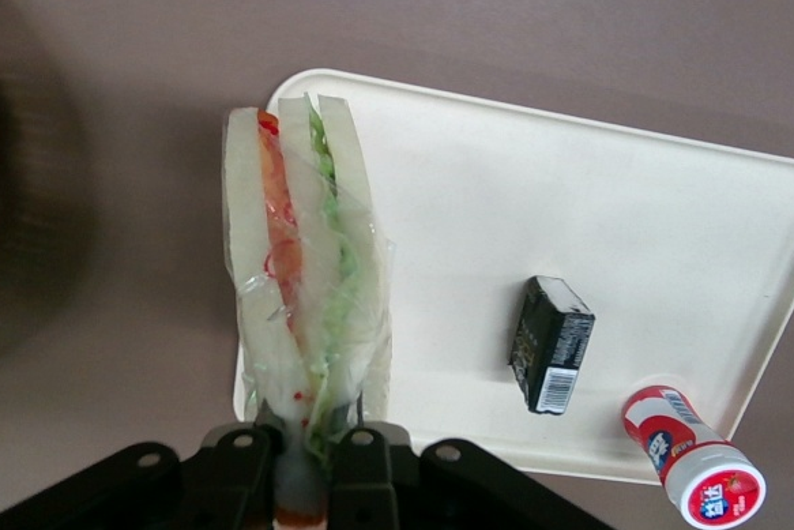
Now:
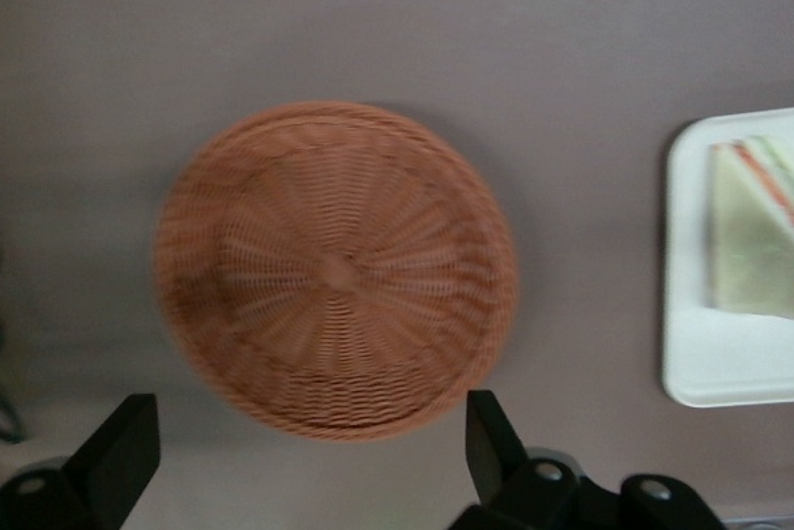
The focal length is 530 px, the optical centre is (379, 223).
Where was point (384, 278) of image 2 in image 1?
out of view
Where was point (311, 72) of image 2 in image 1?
out of view
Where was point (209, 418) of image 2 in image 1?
out of view
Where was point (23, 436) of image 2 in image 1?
out of view
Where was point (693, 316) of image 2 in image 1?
hidden
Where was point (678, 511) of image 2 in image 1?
on the gripper
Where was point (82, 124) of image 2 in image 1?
out of view
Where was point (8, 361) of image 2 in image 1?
out of view
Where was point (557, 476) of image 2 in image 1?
on the gripper
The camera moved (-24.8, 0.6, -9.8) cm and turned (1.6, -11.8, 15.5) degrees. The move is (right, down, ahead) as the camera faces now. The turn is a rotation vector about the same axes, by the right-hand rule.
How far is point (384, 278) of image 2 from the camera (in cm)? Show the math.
Match in image 1: out of view, so can't triangulate
Depth by eye ≈ 46.3 cm
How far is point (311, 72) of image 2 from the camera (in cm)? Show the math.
Match in image 1: out of view, so can't triangulate
Depth by eye ≈ 43.0 cm
